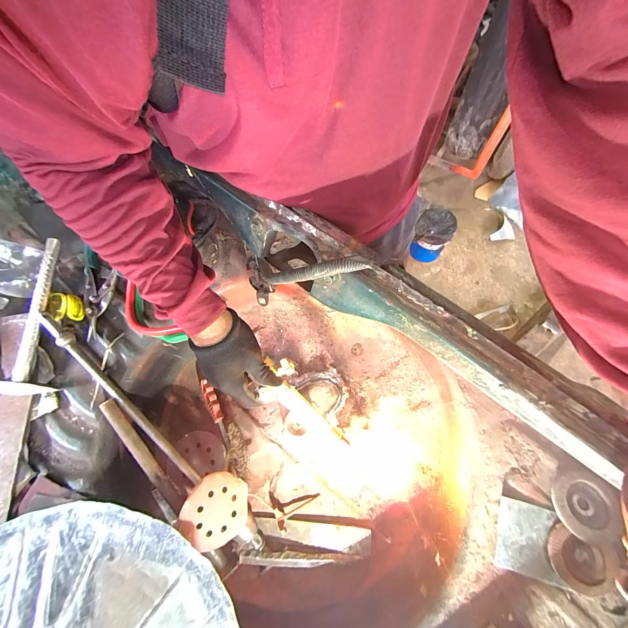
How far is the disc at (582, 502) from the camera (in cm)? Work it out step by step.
Opposite edges: (587, 469), (587, 543)
Real size ≈ 10.2 cm
Apparent size = 543 − 469 = 74 px
Focal length ≈ 290 px
Depth = focal length × real size ÷ apparent size = 290 × 10.2 ÷ 74 = 40.0 cm
